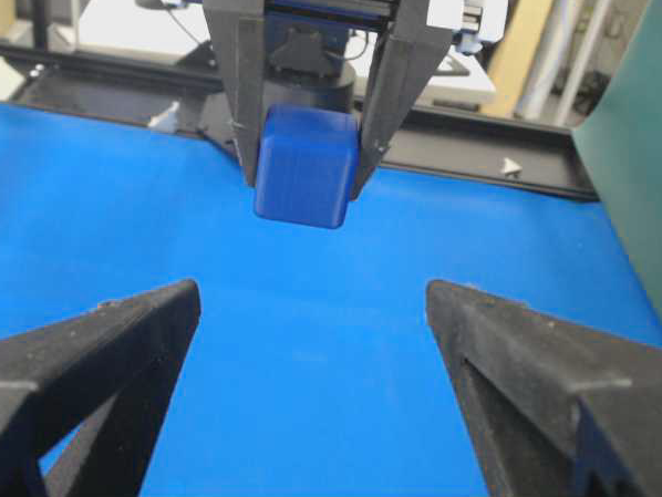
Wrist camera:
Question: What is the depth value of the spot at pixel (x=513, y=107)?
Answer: It's roughly 2722 mm from the lens.

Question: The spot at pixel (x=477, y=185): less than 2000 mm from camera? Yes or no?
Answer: Yes

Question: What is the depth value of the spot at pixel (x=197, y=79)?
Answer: Close to 893 mm.

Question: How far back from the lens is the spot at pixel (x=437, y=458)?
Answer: 489 mm.

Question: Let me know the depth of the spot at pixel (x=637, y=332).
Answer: That's 647 mm.

